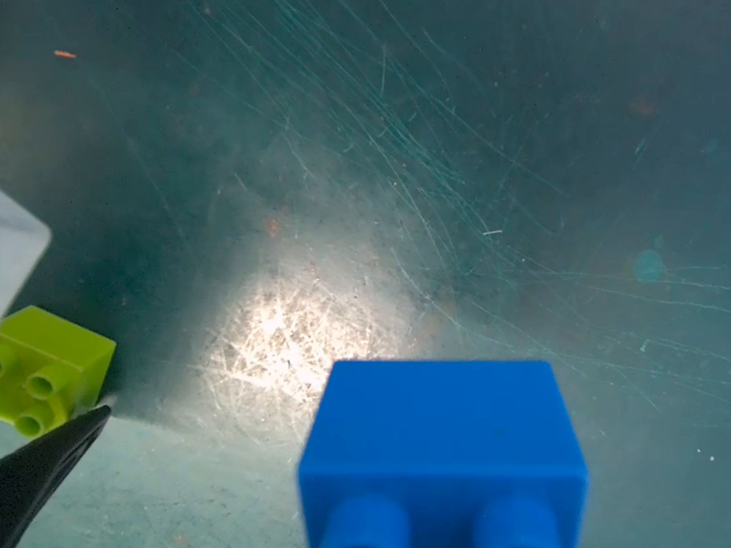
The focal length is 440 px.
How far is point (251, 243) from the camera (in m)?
0.159
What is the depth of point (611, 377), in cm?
18.4
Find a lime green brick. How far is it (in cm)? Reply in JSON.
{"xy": [40, 366], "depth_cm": 15.0}
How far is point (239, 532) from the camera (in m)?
0.197
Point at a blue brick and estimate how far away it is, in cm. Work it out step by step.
Location: (479, 415)
Edge pixels: (305, 524), (579, 526)
Size in the image = sqrt((579 - 305)**2 + (526 - 524)**2) = 274 px
Physical size ~ 4.0 cm
Distance from the camera = focal length * physical size / size in the image = 440 * 4.0 / 274 = 6.4 cm
